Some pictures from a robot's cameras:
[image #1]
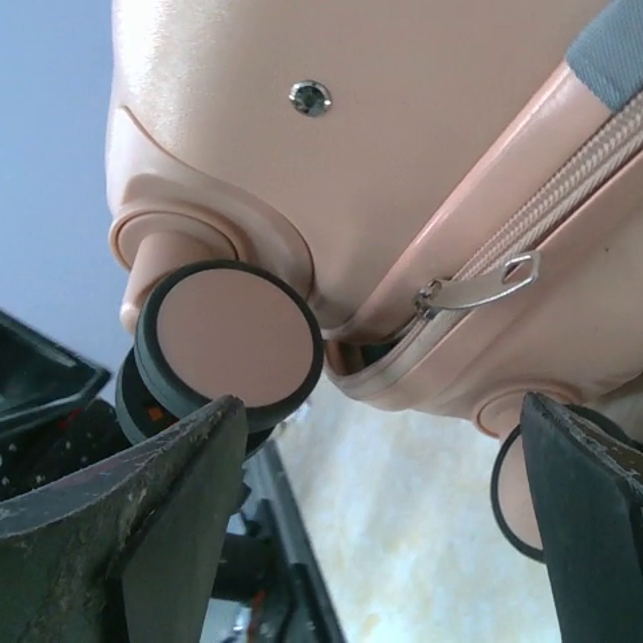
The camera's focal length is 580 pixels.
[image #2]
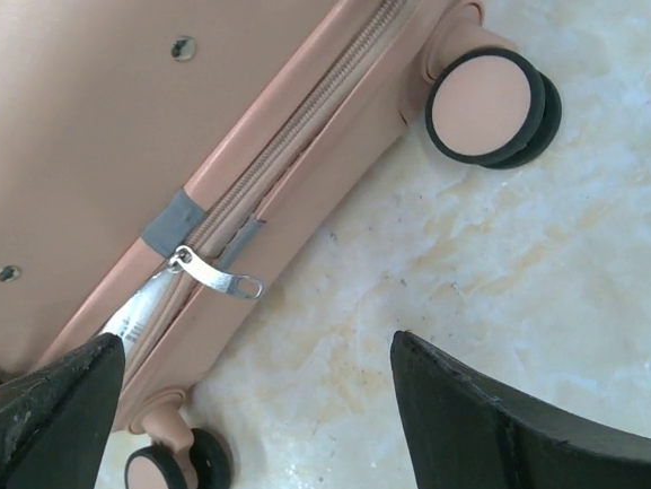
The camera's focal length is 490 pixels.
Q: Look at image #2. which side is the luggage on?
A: left
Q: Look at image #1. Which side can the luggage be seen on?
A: right
